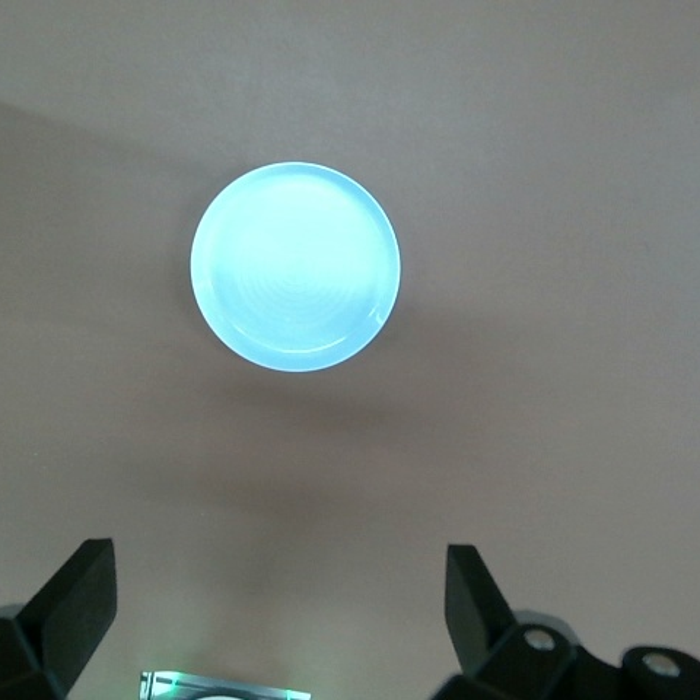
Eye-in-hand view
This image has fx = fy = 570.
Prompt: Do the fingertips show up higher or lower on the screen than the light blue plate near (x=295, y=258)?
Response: In the image, the fingertips appear lower than the light blue plate near (x=295, y=258).

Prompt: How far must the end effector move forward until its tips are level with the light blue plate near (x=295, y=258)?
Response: That'd be 36.1 centimeters.

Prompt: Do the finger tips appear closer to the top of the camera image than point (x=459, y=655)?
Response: Yes.

